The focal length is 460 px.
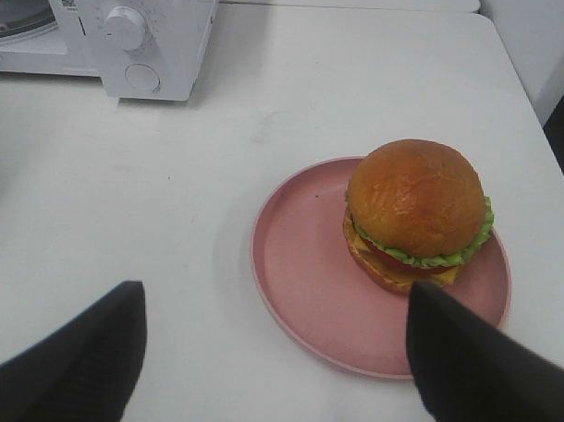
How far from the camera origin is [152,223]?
0.43 metres

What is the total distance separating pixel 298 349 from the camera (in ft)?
1.18

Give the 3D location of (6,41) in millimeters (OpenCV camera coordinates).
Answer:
(-311, -192, 517)

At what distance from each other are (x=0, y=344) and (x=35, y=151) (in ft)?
0.69

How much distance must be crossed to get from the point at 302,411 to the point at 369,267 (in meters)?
0.12

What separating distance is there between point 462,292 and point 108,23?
390 millimetres

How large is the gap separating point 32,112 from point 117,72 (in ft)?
0.39

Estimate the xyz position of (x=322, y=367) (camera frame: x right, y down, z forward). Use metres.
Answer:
(0.030, 0.117, 0.350)

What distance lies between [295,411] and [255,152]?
257 millimetres

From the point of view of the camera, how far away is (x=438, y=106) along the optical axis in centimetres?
53.9

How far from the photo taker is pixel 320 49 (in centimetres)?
60.6

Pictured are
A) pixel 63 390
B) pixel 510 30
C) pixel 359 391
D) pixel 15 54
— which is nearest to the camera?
pixel 63 390

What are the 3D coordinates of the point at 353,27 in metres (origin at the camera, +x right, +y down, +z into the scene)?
(0.100, -0.257, 0.640)

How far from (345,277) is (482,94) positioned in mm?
315

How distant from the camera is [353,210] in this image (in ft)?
1.16

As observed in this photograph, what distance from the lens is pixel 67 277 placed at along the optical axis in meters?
0.39

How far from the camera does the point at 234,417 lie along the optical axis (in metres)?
0.33

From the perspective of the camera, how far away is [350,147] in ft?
1.62

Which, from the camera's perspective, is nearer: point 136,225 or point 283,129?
point 136,225

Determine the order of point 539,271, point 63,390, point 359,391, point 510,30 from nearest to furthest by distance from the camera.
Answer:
point 63,390 < point 359,391 < point 539,271 < point 510,30

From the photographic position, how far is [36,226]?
1.392 ft

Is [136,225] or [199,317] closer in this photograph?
[199,317]

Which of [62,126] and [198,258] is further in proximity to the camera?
[62,126]
